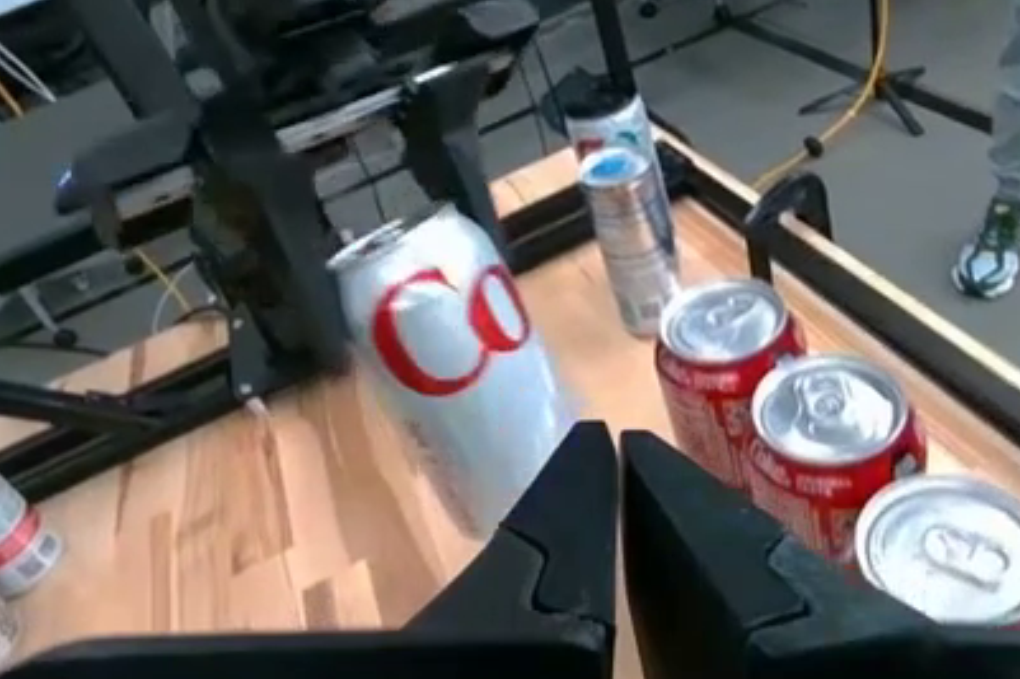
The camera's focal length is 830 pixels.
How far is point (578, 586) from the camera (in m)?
0.064
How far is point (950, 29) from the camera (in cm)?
277.7
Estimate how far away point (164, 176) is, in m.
0.265
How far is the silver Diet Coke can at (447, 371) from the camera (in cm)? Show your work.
Real span ≈ 5.7 cm
Endpoints: (392, 405), (529, 322)
Span in pixels = sqrt((529 - 392)^2 + (405 - 322)^2) = 160 px
Distance from the camera = focal length * real span / span in pixels = 830 * 5.7 / 160 = 29.6 cm
